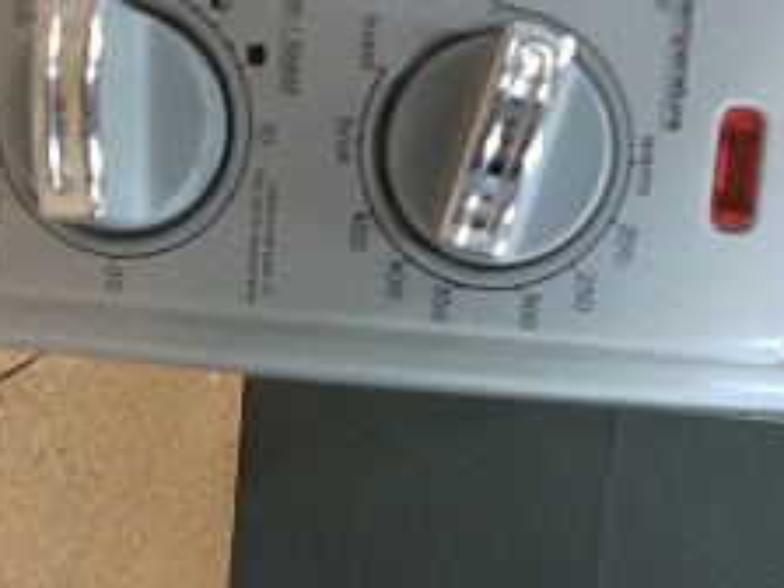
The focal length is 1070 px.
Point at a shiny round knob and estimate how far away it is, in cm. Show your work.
Pixel: (502, 131)
Opposite edges: (394, 188), (611, 111)
Span in the image = √((611 − 394)² + (188 − 111)²) = 230 px
Actual span ≈ 3.5 cm
Distance from the camera = focal length × actual span / span in the image = 1070 × 3.5 / 230 = 16.3 cm
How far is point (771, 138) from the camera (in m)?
0.17
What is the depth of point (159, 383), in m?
0.47
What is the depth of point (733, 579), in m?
0.51
